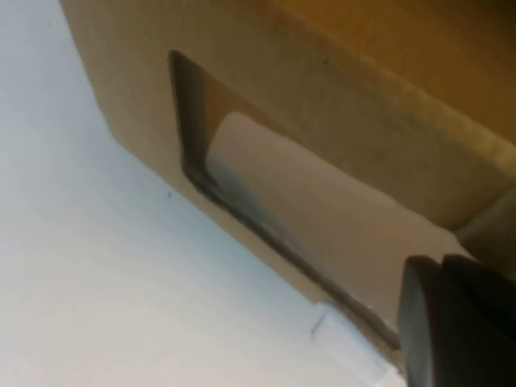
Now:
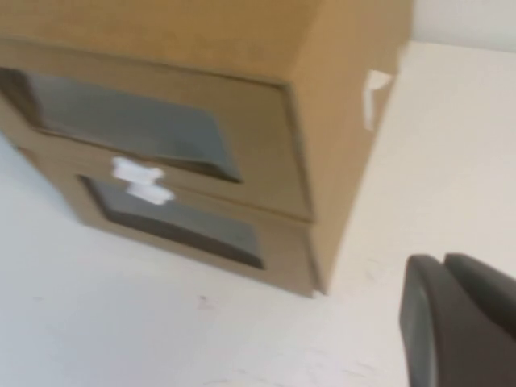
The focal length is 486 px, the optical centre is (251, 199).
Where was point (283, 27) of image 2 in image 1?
out of view
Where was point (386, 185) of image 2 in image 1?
out of view
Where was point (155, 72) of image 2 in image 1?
out of view
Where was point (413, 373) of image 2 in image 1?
on the gripper
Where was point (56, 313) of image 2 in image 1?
[186, 238]
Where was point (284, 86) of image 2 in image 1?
out of view
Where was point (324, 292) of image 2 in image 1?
out of view
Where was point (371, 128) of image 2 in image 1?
out of view
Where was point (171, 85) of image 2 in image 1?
out of view
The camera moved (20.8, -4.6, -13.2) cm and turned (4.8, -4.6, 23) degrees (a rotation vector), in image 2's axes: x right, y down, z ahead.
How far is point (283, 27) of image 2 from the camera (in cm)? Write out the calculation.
In image 1: out of view, so can't triangulate
Depth ~ 25.2 cm
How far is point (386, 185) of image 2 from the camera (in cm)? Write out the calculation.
In image 1: out of view, so can't triangulate
Depth ~ 52.3 cm
